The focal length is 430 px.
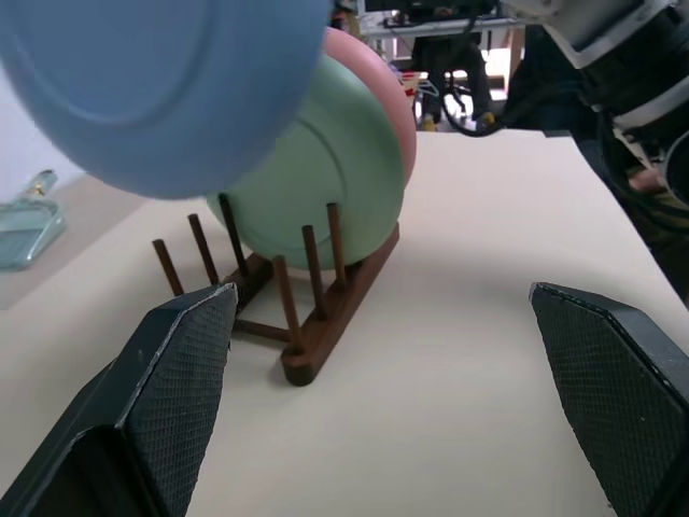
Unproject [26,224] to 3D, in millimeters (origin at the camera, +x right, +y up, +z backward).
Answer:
(-391, 48, -515)

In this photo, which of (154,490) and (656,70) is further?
(656,70)

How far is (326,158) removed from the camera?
0.291 m

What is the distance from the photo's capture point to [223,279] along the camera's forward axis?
40.2 centimetres

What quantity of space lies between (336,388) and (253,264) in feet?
0.510

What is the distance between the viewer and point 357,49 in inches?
12.43

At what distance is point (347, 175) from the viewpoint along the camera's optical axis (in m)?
0.293

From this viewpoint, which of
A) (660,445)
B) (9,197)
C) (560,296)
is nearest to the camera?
(660,445)

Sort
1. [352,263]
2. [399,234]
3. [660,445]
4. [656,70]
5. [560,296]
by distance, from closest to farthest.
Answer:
[660,445] → [560,296] → [656,70] → [352,263] → [399,234]

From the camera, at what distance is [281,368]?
11.89 inches

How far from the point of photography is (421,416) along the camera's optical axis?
25.5cm

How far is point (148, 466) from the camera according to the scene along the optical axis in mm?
60

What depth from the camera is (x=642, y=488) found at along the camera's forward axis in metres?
0.065

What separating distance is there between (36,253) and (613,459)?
1.879 ft

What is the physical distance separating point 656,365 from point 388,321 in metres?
0.271

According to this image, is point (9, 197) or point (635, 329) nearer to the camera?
point (635, 329)

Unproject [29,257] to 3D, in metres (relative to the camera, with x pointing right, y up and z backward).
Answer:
(-0.353, 0.007, -0.470)

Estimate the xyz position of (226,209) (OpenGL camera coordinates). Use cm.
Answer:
(-9.7, 4.4, -34.7)

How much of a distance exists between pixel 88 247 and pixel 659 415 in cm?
55.5

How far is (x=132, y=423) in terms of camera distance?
0.057 metres

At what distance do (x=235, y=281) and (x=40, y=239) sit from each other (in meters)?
0.290

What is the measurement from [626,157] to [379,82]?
186 millimetres

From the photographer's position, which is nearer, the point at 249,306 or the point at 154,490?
the point at 154,490
